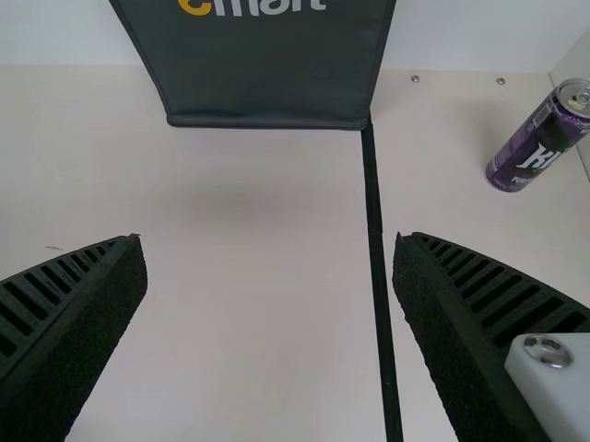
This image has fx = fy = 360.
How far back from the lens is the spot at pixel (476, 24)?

About 20.5 inches

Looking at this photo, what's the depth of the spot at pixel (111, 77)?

About 22.8 inches

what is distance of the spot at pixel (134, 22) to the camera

About 15.5 inches

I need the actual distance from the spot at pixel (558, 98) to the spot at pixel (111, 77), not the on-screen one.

About 24.3 inches

